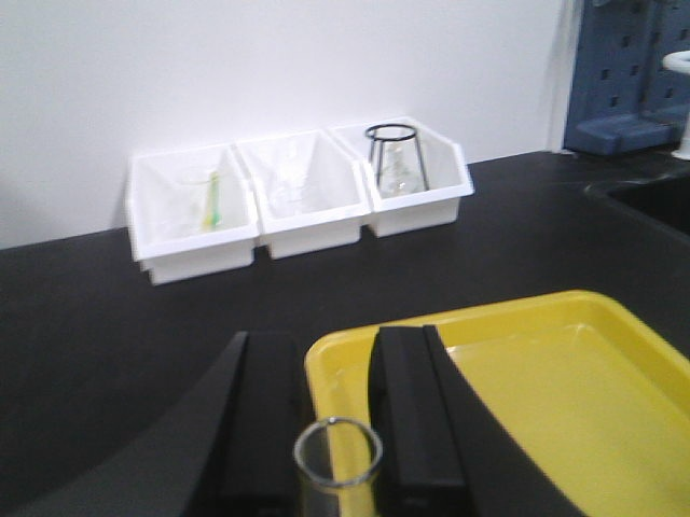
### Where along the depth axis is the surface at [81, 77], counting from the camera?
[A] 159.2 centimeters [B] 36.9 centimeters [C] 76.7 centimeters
C

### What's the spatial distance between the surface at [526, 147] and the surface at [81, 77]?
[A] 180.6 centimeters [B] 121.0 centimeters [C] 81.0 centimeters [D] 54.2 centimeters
C

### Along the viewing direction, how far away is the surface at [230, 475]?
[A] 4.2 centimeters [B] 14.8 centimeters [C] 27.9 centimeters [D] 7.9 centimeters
D

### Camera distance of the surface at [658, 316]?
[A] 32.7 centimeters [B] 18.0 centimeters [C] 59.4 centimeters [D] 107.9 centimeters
C

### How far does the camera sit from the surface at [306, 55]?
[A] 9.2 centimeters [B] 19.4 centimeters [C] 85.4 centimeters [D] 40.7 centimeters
C

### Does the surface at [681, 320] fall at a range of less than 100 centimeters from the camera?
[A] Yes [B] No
A

